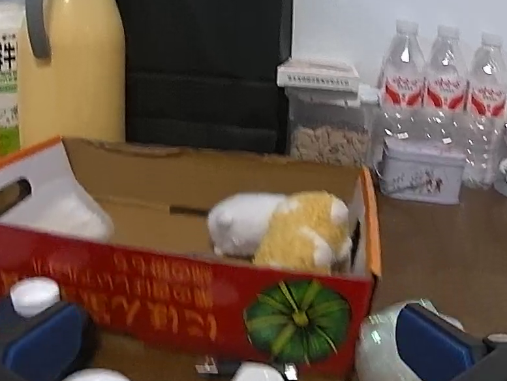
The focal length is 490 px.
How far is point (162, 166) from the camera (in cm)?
48.7
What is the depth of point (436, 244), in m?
0.457
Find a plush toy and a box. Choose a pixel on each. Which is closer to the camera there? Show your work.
Plush toy: pixel (305, 238), depth ~ 32.6 cm
Box: pixel (157, 285), depth ~ 26.7 cm
Depths: 26.7 < 32.6
Closer: box
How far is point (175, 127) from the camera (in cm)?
64.7
